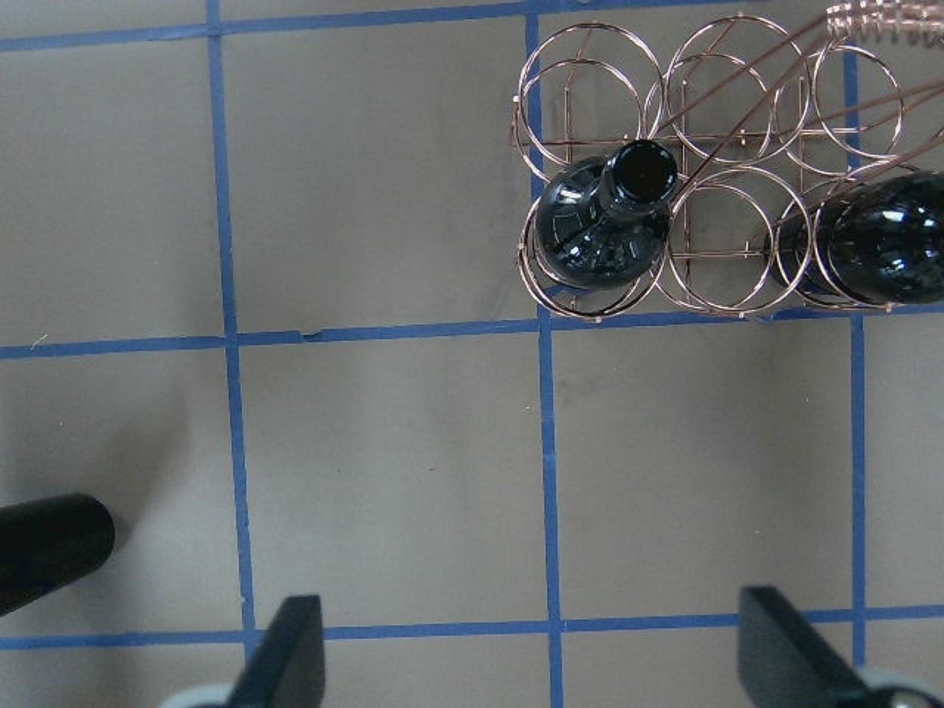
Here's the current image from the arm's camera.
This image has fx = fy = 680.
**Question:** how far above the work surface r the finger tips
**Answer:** 37.0 cm

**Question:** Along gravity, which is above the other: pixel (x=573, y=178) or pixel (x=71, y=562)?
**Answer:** Pixel (x=573, y=178)

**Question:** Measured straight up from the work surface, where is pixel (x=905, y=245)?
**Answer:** 16.6 cm

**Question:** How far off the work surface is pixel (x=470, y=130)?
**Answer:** 0.0 cm

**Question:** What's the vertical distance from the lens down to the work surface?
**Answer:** 52.6 cm

